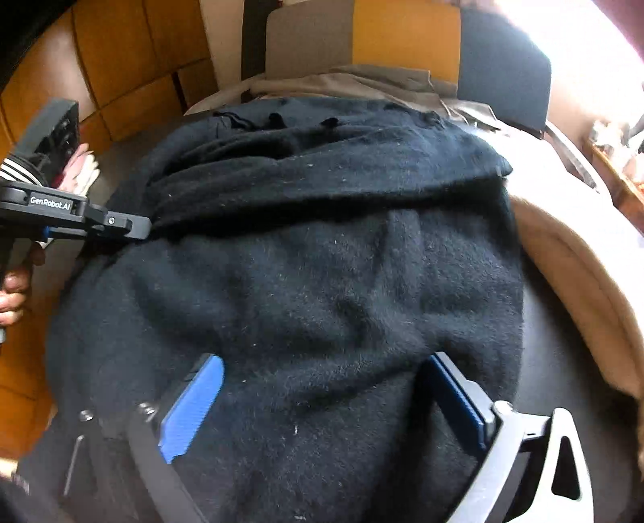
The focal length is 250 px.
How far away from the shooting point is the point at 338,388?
0.10 metres

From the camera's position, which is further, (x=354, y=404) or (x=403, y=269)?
(x=403, y=269)

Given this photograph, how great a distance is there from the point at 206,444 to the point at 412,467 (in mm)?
95

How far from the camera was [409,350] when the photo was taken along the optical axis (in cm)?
10.7

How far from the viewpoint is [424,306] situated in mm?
122

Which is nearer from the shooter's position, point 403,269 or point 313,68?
point 403,269

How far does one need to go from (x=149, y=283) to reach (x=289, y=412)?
0.12 meters

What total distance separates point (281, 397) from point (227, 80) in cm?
161.2

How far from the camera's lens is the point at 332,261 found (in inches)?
5.40

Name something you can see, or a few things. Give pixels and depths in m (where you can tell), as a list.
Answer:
- beige garment (362,81): 0.574 m
- tan cloth (571,262)
- dark chair (502,60)
- black fleece garment (314,262): 0.139 m

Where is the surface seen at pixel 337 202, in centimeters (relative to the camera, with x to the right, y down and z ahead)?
(1.0, -4.8, 15.1)

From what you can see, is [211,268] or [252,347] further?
[211,268]

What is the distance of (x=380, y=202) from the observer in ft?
0.50

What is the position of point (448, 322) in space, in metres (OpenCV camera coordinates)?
(0.066, 0.022, 0.115)

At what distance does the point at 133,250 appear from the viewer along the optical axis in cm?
16.1

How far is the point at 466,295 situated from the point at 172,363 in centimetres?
16.6

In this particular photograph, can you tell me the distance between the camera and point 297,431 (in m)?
0.10

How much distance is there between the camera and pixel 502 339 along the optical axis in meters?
0.10
